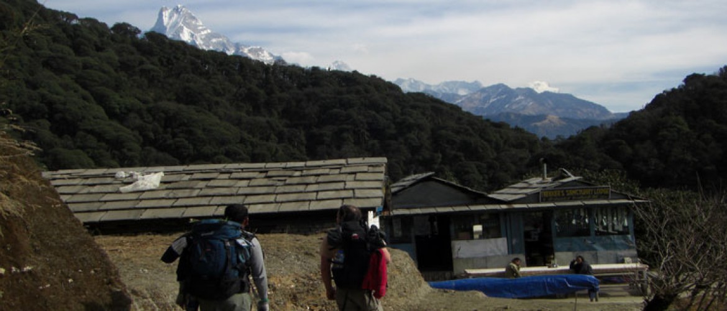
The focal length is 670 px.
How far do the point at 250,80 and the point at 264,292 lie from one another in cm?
6798

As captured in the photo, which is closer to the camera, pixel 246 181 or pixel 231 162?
pixel 246 181

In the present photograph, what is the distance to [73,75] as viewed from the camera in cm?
5278

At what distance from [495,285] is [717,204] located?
15.2ft

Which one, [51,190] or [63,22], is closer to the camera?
[51,190]

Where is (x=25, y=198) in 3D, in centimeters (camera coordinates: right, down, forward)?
(-318, 41, 627)

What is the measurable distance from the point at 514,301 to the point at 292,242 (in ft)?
11.9

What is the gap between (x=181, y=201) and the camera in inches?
458

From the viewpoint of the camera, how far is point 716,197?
11211 mm

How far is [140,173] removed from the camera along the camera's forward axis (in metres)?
12.9

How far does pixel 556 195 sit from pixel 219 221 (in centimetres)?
1747

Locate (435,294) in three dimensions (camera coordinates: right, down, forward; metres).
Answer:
(1.16, 2.25, 10.80)

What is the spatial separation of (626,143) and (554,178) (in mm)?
25869

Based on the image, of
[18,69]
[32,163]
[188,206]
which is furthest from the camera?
[18,69]

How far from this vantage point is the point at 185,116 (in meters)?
52.0

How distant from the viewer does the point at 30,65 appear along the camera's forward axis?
49.2 meters

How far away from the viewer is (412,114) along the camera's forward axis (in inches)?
2596

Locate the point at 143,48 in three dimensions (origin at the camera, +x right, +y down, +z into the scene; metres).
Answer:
(-22.31, -10.85, 67.50)

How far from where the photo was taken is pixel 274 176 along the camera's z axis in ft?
41.3

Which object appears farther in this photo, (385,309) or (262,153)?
(262,153)

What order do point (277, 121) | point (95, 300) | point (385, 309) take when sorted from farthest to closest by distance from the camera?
point (277, 121)
point (385, 309)
point (95, 300)

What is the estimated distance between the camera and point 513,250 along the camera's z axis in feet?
69.3

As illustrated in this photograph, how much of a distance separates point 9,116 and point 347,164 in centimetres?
749
